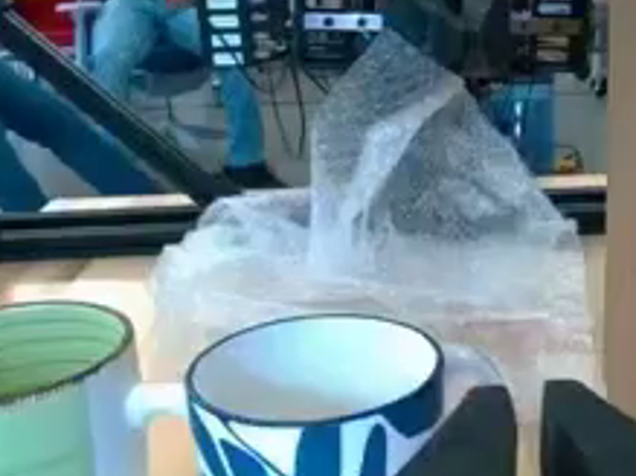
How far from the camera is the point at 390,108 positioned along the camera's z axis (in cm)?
58.5

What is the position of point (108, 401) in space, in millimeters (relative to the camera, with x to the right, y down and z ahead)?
(-70, 56, 331)

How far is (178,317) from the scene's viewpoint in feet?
2.003

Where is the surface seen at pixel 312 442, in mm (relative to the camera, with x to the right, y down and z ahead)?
(-1, 57, 263)

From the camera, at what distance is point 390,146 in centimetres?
58.7

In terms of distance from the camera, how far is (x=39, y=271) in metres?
0.779

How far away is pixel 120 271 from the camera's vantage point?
0.762 meters

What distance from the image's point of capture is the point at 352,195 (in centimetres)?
60.7

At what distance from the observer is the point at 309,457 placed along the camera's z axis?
264mm

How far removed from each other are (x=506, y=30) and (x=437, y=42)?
0.064 metres

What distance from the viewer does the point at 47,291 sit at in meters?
0.728

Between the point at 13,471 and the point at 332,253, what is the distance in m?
0.337

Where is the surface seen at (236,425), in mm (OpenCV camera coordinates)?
(-22, 52, 266)

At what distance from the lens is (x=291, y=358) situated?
13.00 inches
